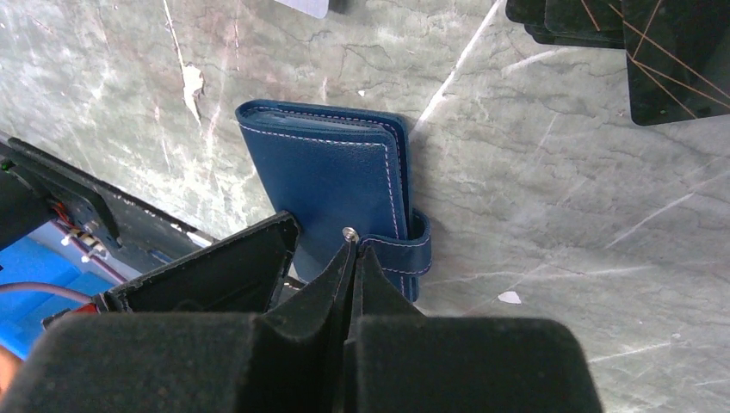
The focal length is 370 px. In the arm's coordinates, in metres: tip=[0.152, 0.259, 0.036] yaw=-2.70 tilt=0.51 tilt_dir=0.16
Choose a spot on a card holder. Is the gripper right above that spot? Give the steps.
Card holder: at (328, 151)
Going straight down, the gripper lands at: (371, 232)
Gap right in the image ≈ -0.017 m
Gap up in the image ≈ 0.036 m
Image right, in the arm's axes = (cos(yaw), sin(yaw)) = (cos(-2.70), sin(-2.70)) = (-0.904, -0.427)
Image up, in the arm's axes = (-sin(yaw), cos(yaw)) = (0.427, -0.904)
Move = gap right × image right + gap up × image up = -0.017 × (-0.904, -0.427) + 0.036 × (0.427, -0.904) = (0.031, -0.025) m
Target = tip + move = (0.152, 0.259) + (0.031, -0.025) = (0.183, 0.234) m
Length of the move = √(0.031² + (-0.025)²) = 0.040 m
Lined up (within 0.02 m)? 0.040 ≥ 0.02, so no
